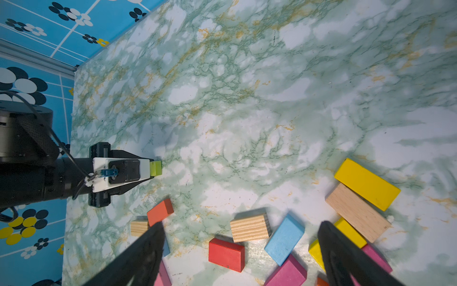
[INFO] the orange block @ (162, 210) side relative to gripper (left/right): left
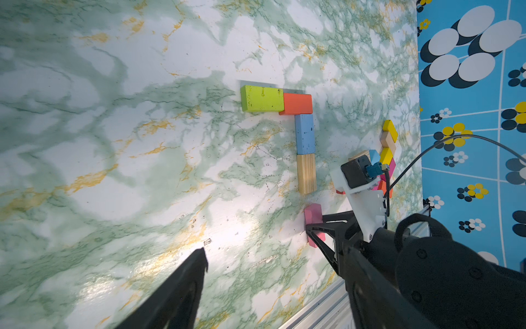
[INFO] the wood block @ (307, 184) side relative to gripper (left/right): right
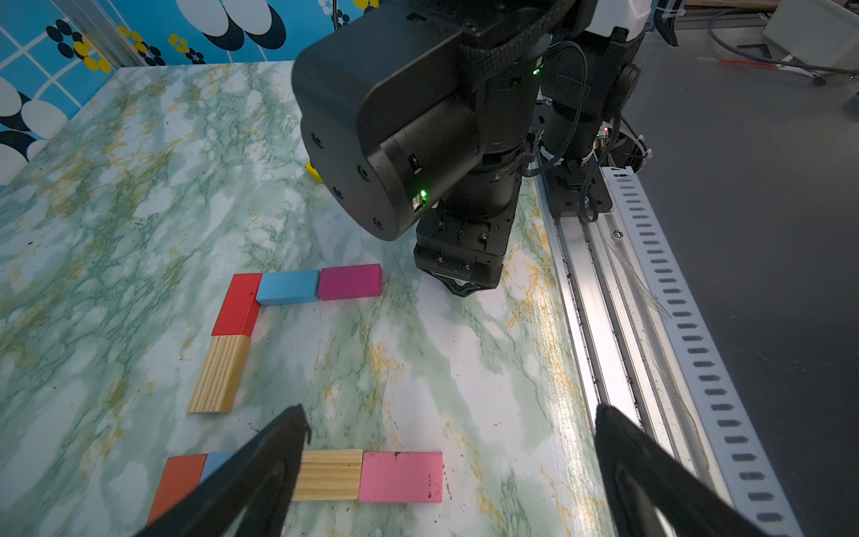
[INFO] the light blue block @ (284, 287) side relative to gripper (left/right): left
